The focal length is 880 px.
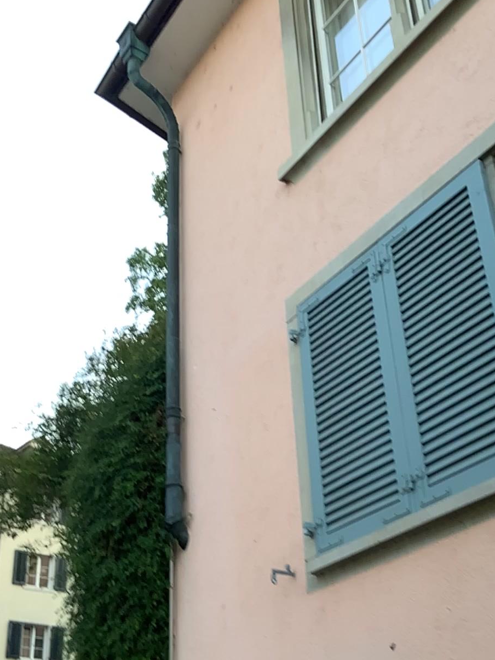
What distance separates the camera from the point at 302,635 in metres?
4.11

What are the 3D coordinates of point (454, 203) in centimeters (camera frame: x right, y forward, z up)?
(94, 399, 57)

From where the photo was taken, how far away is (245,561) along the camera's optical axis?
4.72 meters

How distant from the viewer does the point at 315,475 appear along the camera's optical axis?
436cm

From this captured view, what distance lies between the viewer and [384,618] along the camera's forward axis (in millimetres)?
3672

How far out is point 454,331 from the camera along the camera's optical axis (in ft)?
12.4

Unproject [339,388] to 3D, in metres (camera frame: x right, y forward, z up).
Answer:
(0.46, 4.39, -0.30)

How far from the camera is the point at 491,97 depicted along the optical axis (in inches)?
157

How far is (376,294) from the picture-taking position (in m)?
4.31

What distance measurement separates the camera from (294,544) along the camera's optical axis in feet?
14.3

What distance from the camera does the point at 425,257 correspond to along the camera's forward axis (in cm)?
409
